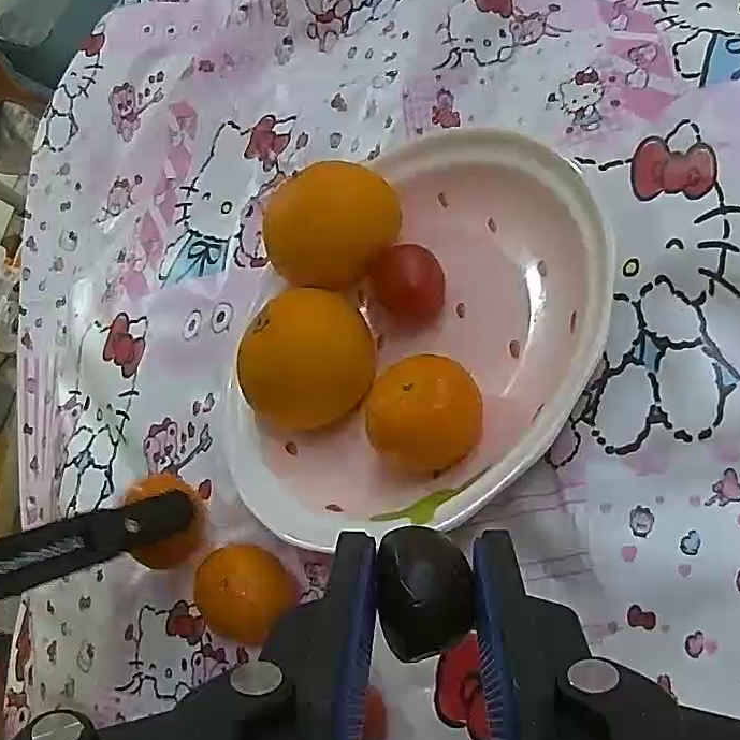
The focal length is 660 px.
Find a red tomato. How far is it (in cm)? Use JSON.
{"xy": [406, 283], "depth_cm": 28.0}
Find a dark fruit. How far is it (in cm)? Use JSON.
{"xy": [425, 596], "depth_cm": 10.8}
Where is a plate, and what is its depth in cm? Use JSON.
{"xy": [514, 289], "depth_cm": 27.3}
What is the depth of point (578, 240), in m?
0.245
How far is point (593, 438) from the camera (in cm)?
21.8
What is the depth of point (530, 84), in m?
0.304
